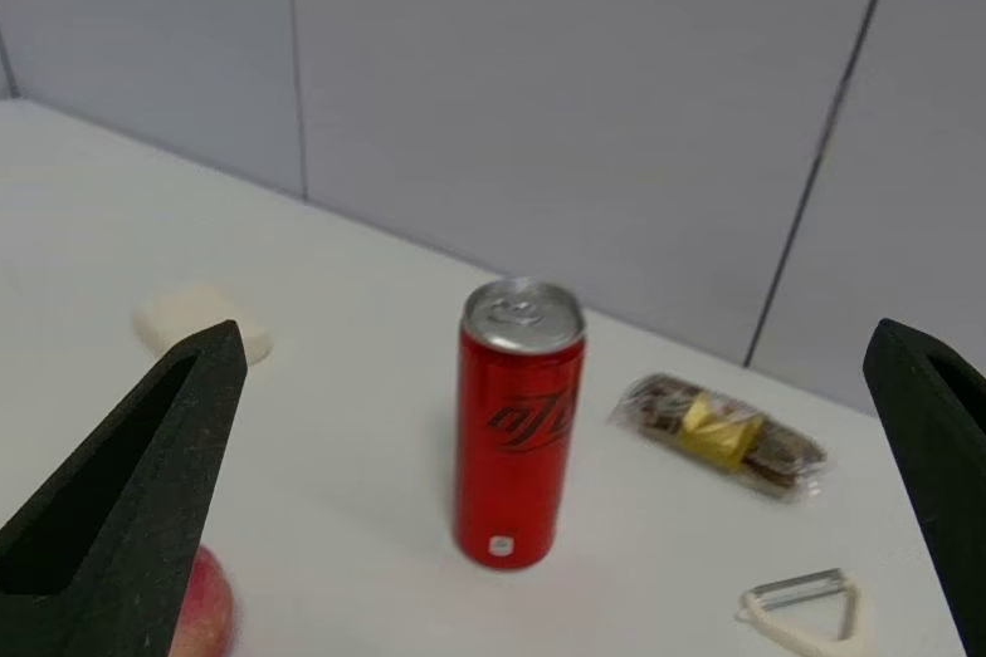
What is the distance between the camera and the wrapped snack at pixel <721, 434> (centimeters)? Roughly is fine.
49 centimeters.
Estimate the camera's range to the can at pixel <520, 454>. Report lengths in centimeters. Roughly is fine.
37 centimeters.
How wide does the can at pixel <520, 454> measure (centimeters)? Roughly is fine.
5 centimeters.
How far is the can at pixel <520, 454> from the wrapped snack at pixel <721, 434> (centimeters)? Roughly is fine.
17 centimeters.
